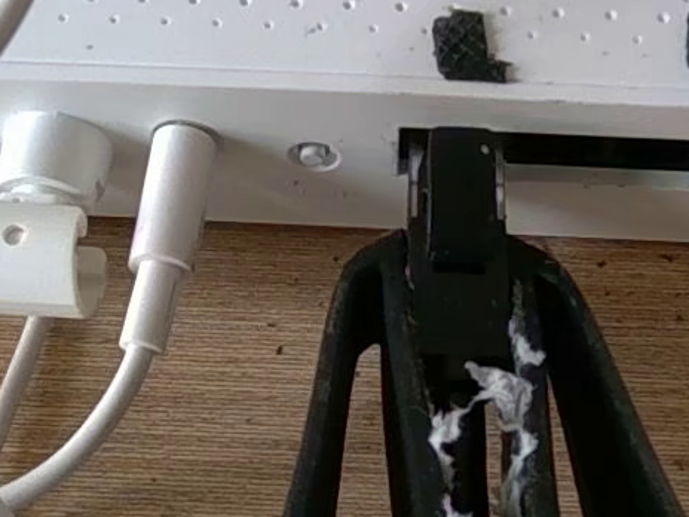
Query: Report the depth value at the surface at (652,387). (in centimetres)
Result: 13.1 centimetres.
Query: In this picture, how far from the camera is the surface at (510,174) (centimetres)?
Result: 12.7 centimetres.
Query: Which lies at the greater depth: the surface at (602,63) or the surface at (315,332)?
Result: The surface at (315,332).
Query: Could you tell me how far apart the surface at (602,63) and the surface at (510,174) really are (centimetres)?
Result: 2.1 centimetres.
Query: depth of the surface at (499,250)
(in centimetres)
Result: 10.6 centimetres.
